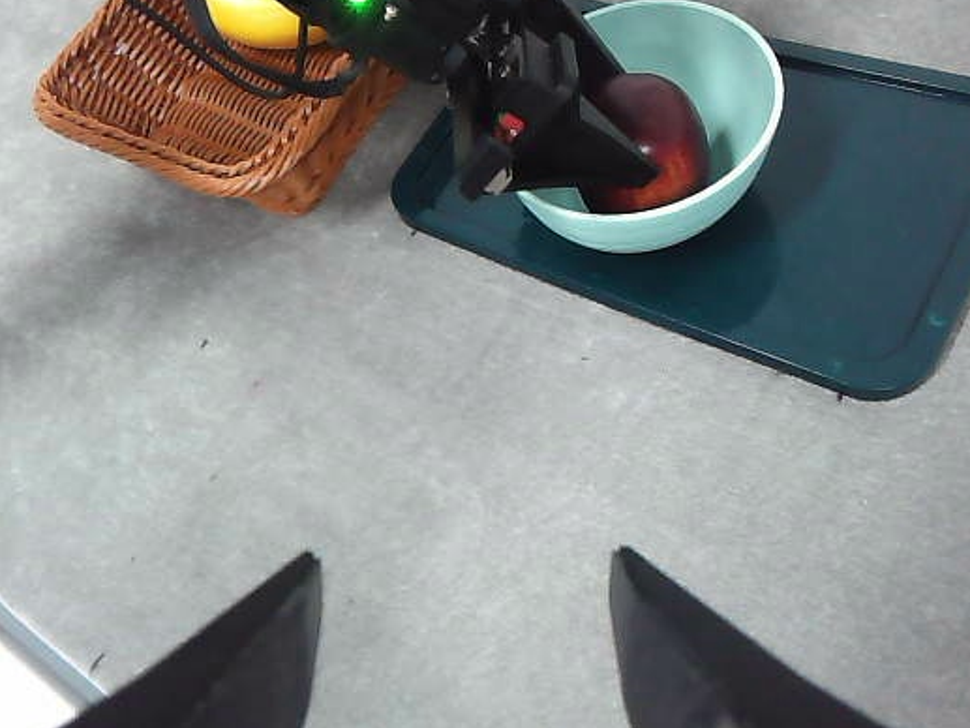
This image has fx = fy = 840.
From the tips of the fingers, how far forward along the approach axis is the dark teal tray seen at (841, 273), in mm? 239 millimeters.
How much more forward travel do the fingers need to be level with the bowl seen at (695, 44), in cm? 29.8 centimeters.
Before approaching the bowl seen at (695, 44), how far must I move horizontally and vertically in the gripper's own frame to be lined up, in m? Right 0.103 meters, up 0.073 meters.
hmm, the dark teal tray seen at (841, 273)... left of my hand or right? Right.
